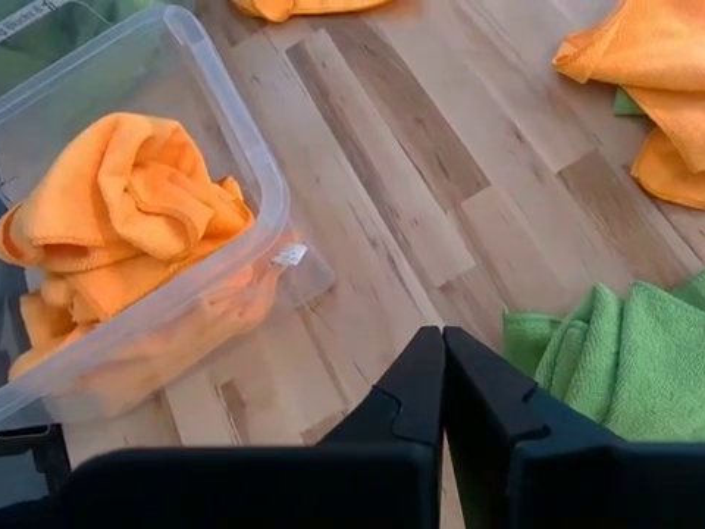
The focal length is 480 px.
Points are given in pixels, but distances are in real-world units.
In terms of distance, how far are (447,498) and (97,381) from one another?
0.247m

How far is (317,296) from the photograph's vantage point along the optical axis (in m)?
0.384

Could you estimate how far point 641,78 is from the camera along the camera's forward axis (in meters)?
0.321

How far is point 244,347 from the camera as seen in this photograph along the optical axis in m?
0.389

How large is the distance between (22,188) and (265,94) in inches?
10.39

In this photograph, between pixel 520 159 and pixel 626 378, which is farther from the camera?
pixel 520 159

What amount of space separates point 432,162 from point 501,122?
0.213 feet

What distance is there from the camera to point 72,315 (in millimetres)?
343

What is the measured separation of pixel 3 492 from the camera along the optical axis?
0.386m

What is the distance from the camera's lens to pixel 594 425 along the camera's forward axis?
0.198 ft

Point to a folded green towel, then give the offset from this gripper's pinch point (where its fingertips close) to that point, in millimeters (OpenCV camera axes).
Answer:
(657,353), offset (155, 33, 152)

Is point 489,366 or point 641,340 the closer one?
point 489,366

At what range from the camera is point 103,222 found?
1.050 ft

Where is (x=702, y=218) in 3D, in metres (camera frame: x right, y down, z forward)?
(0.249, -0.033, 0.313)

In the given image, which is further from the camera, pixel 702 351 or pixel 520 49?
pixel 520 49

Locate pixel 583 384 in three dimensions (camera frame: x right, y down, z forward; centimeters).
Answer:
(13.3, 6.9, 26.1)

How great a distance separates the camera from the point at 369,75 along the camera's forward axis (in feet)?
1.415

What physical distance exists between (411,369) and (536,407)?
0.87 inches
